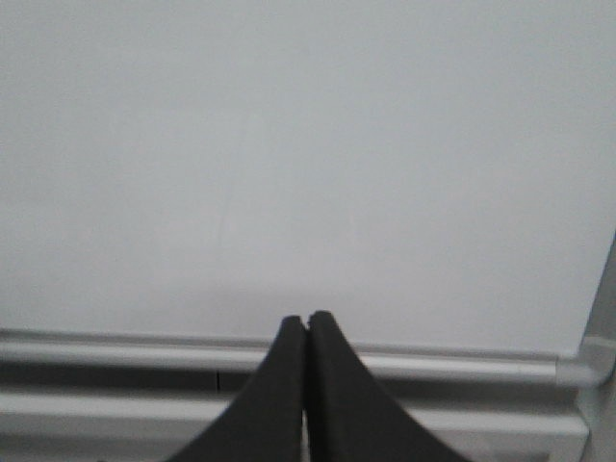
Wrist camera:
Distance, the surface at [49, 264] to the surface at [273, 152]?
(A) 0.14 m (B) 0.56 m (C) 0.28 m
A
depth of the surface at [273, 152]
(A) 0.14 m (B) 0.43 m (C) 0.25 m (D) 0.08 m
C
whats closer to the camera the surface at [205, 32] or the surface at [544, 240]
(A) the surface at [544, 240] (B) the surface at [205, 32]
B
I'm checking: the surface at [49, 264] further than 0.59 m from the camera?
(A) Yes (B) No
B
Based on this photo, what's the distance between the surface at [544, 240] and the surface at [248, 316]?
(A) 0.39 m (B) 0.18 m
B
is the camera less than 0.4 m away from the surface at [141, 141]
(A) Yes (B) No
A
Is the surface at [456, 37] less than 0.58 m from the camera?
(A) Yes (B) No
A
